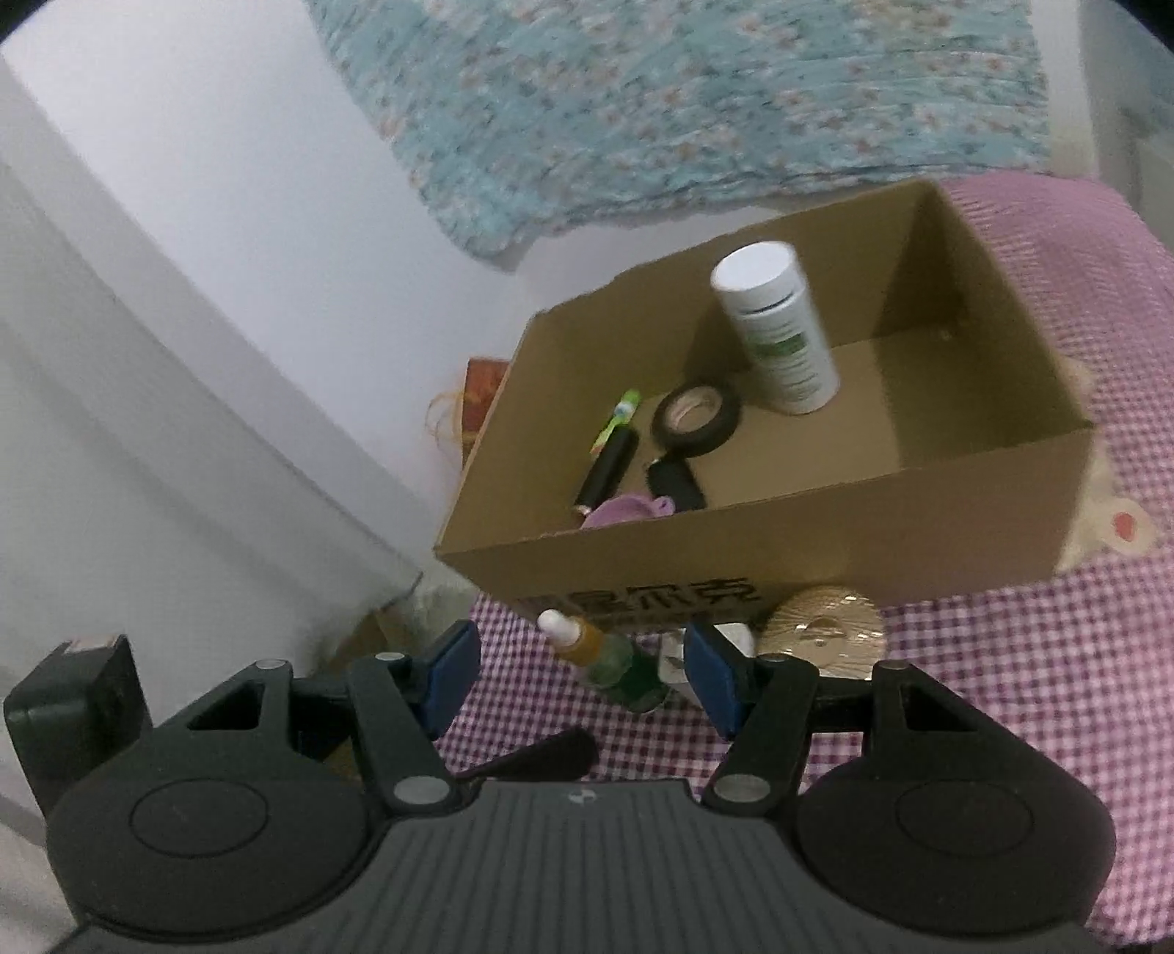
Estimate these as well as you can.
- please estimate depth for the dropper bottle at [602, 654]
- About 23 cm.
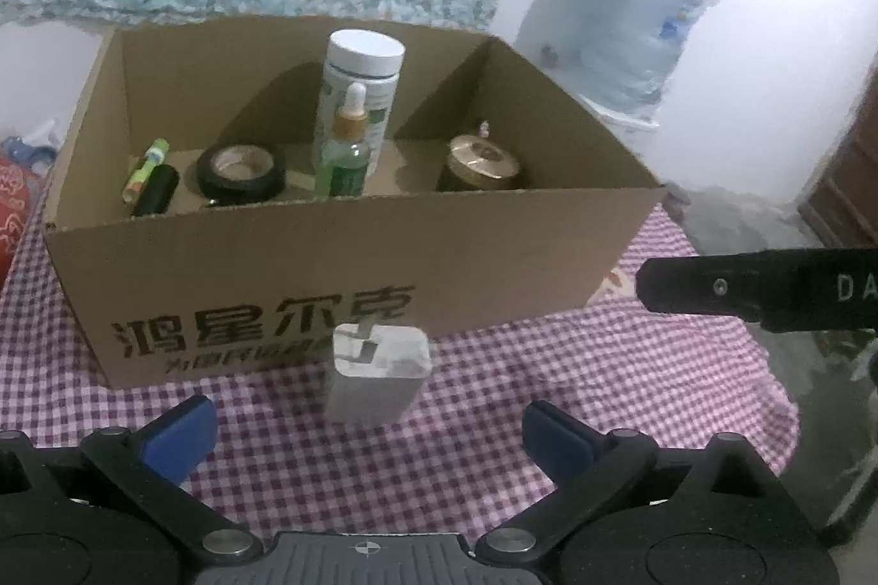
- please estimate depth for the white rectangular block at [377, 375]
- About 19 cm.
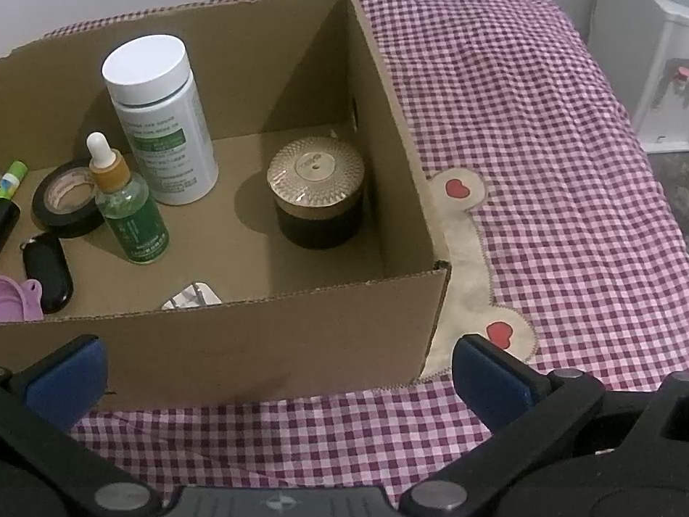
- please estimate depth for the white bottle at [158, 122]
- About 29 cm.
